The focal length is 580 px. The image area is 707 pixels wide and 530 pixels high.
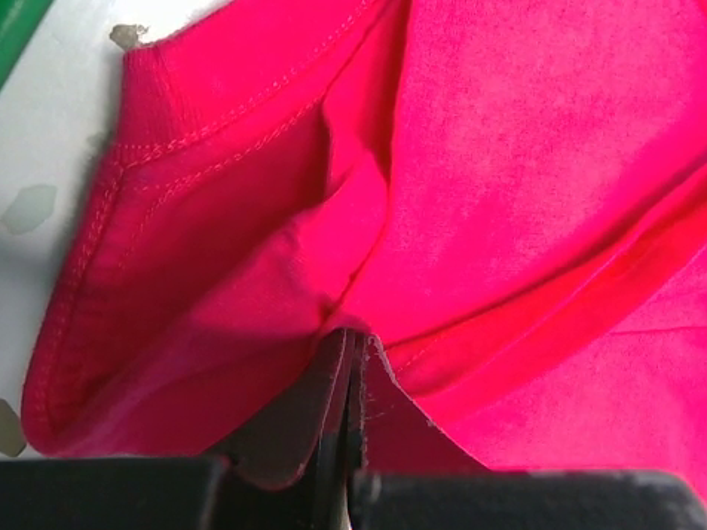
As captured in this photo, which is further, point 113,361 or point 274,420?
point 113,361

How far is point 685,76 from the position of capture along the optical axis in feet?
0.591

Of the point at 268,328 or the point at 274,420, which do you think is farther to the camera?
the point at 268,328

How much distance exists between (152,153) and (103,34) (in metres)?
0.024

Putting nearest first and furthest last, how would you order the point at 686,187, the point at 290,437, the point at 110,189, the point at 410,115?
the point at 290,437
the point at 110,189
the point at 410,115
the point at 686,187

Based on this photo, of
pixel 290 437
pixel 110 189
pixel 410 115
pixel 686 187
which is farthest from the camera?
pixel 686 187

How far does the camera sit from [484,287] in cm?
15.9

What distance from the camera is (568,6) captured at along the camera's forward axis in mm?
151

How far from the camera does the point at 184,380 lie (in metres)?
0.131

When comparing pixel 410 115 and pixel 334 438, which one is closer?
pixel 334 438

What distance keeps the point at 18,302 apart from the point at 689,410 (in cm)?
24.2

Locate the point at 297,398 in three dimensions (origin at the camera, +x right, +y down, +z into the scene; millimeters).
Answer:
(-9, 23, 99)

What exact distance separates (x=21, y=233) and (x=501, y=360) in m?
0.126

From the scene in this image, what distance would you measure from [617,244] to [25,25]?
16.4 cm

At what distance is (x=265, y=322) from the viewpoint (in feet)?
0.427

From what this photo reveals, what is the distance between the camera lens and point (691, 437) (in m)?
0.237

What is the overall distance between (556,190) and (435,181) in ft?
0.141

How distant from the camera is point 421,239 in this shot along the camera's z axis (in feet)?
0.468

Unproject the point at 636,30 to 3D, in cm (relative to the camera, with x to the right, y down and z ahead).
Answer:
(8.5, -7.0, 16.6)

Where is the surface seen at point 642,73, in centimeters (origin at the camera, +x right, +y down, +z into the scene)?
(8.9, -5.9, 17.0)

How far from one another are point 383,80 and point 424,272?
1.87 inches

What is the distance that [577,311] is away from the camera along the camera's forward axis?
0.587 feet

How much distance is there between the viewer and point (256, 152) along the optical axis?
0.408ft
